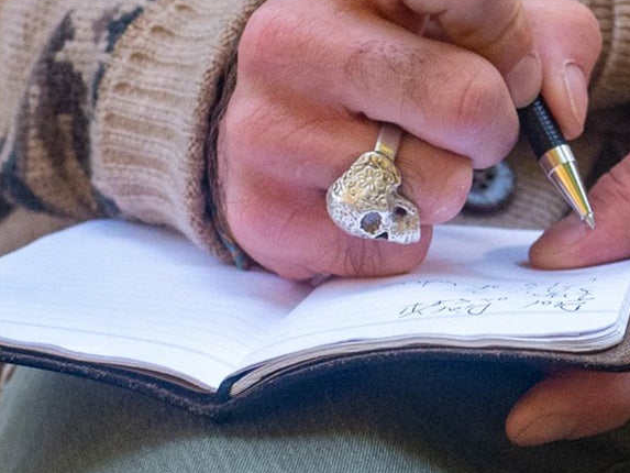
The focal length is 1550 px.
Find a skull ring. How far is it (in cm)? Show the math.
Pixel: (375, 195)
Edges: (375, 238), (382, 124)
Size in the image = √((382 - 375)² + (238 - 124)²) = 114 px
True size ≈ 3.2 cm
Distance from the camera = focal length · true size / size in the image = 1550 · 3.2 / 114 = 43.5 cm
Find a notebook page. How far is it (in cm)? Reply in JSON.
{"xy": [110, 301], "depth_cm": 44.6}
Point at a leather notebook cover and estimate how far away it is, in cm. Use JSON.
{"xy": [208, 403], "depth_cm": 40.3}
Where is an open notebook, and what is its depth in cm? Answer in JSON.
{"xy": [257, 311], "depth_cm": 45.5}
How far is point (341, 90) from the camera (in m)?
0.436
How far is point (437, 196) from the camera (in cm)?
44.7
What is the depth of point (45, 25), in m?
0.540
